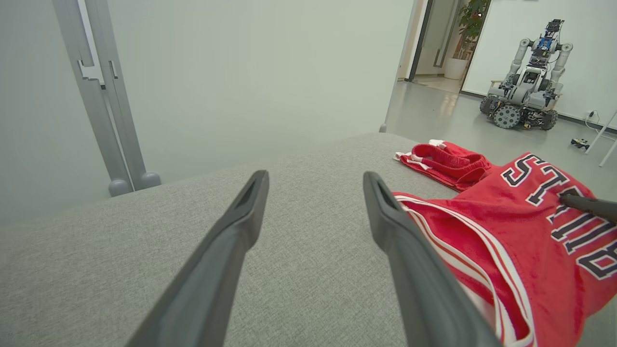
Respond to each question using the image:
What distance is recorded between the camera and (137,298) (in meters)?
0.184

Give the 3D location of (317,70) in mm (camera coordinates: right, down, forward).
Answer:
(34, -320, 782)

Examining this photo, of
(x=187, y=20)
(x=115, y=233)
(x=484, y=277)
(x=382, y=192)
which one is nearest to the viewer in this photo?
(x=382, y=192)

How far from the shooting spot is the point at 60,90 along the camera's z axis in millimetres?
426

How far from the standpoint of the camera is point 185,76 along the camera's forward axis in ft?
1.805

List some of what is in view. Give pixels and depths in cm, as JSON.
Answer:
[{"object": "garment", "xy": [520, 231], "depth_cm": 23.0}]

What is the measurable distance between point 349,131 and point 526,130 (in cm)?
316.8

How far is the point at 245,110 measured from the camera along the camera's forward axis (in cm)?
67.8

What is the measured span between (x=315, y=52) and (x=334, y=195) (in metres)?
0.577

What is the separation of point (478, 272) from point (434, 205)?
74 mm

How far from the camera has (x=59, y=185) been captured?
1.584 ft

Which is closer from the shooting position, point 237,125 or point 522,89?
point 237,125

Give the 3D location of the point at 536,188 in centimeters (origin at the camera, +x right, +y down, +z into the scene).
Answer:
(25.2, 2.4, 24.9)

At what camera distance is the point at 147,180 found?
1.948 feet

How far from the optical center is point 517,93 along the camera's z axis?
279.4 centimetres

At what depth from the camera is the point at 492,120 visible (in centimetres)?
302.8

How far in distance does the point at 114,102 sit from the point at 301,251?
1.723 feet

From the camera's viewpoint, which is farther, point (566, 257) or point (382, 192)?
point (566, 257)
